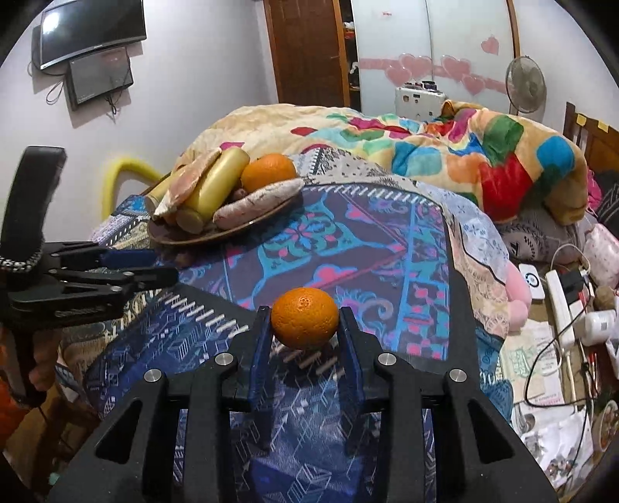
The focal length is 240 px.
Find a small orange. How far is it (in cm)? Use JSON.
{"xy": [304, 317], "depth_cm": 10.4}
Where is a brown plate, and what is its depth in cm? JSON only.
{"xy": [162, 233], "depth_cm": 23.4}
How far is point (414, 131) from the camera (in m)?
0.779
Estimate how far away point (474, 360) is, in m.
0.113
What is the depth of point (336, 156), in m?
0.433
